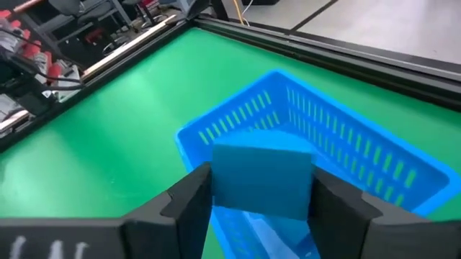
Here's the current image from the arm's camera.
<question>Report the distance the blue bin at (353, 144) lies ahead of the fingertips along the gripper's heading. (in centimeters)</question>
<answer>5.0 cm</answer>
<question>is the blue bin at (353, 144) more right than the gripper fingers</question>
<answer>yes</answer>
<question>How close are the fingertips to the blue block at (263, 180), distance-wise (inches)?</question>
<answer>0.9 in</answer>
